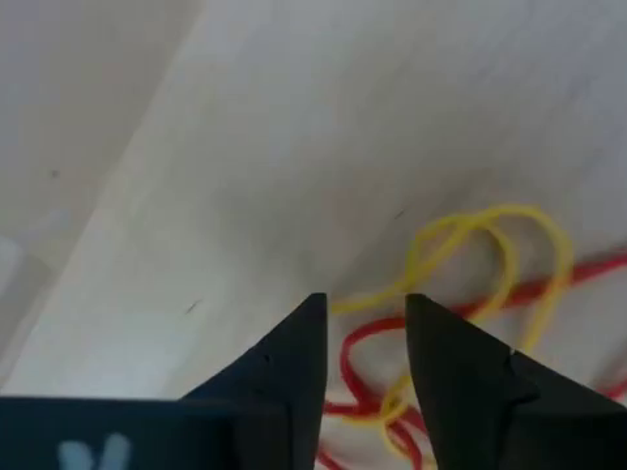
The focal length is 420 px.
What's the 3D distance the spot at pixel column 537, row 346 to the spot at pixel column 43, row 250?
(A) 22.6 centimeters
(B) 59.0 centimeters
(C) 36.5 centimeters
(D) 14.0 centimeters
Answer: D
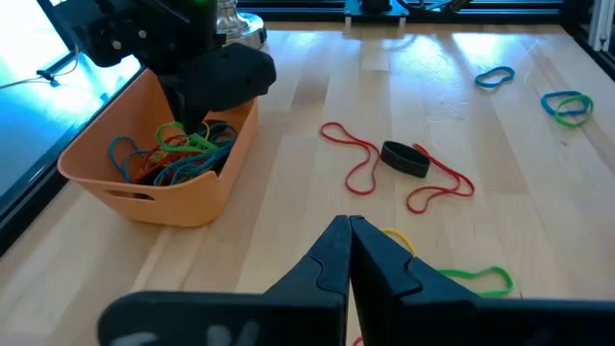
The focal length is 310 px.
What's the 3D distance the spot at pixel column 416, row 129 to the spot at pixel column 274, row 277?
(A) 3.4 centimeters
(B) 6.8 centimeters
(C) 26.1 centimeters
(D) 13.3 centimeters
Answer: C
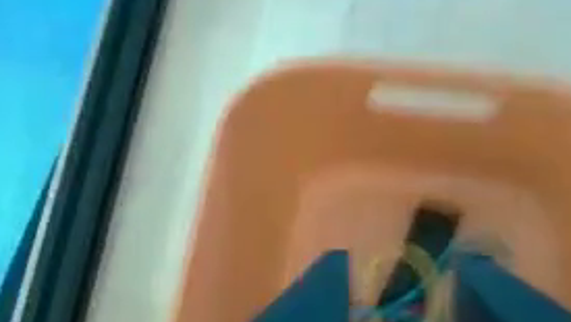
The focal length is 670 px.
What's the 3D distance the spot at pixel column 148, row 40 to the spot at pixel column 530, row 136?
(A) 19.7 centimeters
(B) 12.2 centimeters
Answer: A
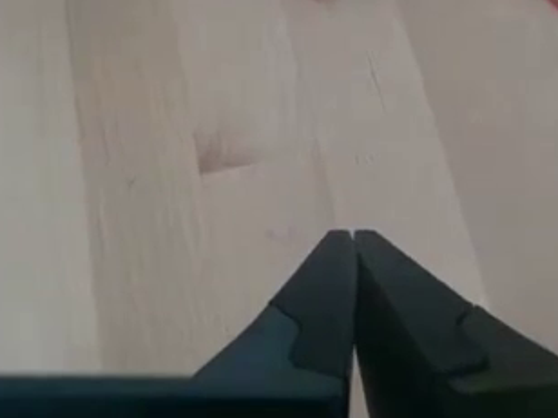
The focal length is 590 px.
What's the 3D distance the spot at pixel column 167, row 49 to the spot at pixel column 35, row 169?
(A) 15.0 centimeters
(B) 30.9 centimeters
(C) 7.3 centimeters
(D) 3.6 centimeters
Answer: C
